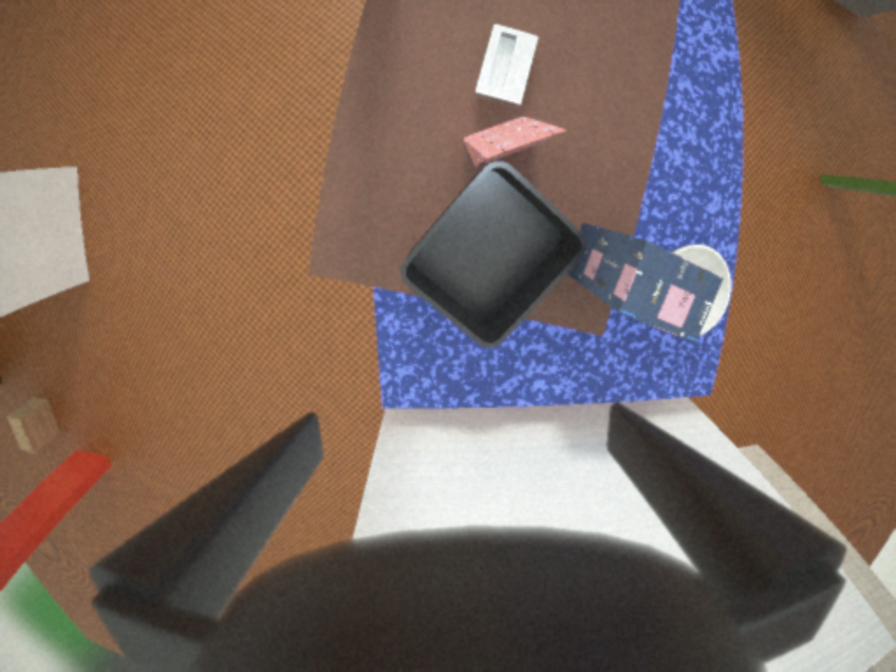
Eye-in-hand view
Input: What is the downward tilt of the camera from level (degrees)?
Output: About 70°.
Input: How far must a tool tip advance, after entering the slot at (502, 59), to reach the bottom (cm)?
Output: About 1.7cm.
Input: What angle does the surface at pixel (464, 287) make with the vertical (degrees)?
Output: About 90°.
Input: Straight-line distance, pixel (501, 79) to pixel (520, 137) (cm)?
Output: About 13.2cm.
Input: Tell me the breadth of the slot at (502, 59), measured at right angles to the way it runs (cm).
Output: About 2.0cm.
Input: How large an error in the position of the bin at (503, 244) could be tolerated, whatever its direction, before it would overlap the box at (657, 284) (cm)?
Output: About 1.5cm.
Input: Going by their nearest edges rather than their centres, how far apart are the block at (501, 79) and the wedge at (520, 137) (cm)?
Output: About 1.2cm.
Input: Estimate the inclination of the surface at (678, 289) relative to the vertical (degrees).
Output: About 90°.
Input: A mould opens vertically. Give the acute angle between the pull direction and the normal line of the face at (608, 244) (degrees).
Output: About 90°.
